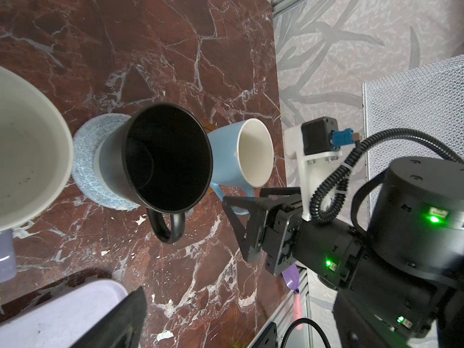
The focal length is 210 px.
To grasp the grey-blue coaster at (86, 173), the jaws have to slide left.
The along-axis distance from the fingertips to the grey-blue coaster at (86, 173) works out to 13.5 cm.
